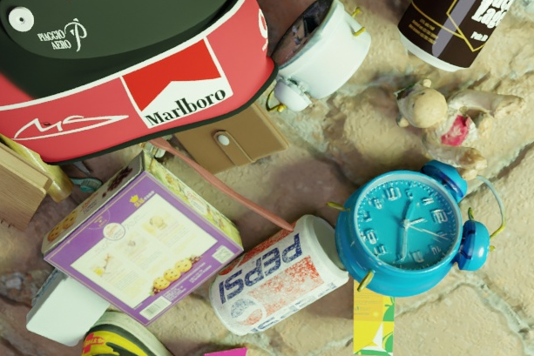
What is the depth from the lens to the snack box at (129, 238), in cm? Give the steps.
Edges: (88, 289), (198, 193)
Actual size across the line of sight: about 14.7 cm
Apparent size = sqrt((198 - 88)^2 + (289 - 193)^2) = 146 px
Focal length: about 800 px
Depth = focal length * actual size / apparent size = 800 * 14.7 / 146 = 80.5 cm
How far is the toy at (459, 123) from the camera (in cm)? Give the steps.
Edges: (396, 105), (485, 158)
Actual size across the line of sight: about 9.3 cm
Apparent size = sqrt((485 - 396)^2 + (158 - 105)^2) = 104 px
Depth = focal length * actual size / apparent size = 800 * 9.3 / 104 = 71.5 cm
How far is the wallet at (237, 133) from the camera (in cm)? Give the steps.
Edges: (191, 157), (275, 124)
Actual size across the line of sight: about 8.6 cm
Apparent size = sqrt((275 - 191)^2 + (157 - 124)^2) = 90 px
Depth = focal length * actual size / apparent size = 800 * 8.6 / 90 = 76.4 cm
